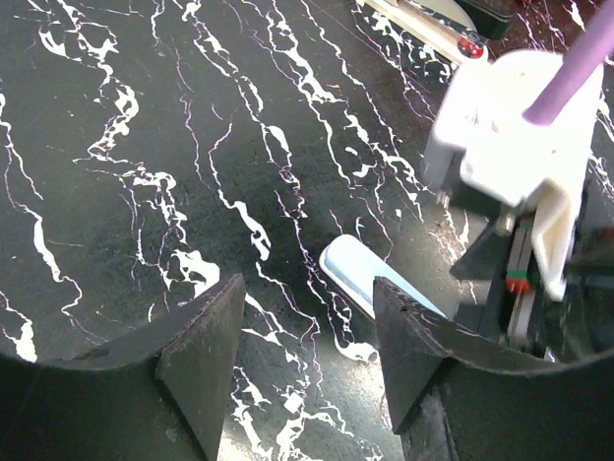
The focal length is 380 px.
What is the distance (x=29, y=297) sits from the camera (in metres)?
0.271

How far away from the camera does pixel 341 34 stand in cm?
36.2

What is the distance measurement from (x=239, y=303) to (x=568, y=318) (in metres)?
0.118

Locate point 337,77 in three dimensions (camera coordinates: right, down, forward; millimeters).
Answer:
(28, -140, 352)

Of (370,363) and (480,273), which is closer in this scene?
(480,273)

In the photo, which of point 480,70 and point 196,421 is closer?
point 196,421

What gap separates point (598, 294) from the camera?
5.42 inches

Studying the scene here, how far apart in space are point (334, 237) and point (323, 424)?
14.5cm

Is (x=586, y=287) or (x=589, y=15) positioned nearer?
(x=586, y=287)

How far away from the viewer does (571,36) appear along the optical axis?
41.4cm

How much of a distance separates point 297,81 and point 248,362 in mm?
242

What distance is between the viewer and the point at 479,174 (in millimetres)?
108

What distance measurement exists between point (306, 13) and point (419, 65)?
11.8cm

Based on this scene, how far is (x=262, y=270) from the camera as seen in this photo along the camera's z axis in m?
0.305

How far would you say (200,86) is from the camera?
32.6cm

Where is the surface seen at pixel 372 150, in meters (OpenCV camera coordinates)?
(0.059, -0.072, 0.343)

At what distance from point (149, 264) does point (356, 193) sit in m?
0.177

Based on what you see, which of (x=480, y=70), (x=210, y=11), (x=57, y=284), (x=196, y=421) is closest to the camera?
(x=196, y=421)

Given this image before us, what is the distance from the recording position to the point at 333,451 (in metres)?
0.287

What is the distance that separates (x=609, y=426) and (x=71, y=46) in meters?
0.392

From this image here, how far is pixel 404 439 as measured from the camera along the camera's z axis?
0.099m

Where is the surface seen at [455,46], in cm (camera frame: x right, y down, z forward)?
(14.4, -17.9, 37.2)

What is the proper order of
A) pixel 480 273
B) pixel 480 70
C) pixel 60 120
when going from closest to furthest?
1. pixel 480 70
2. pixel 480 273
3. pixel 60 120
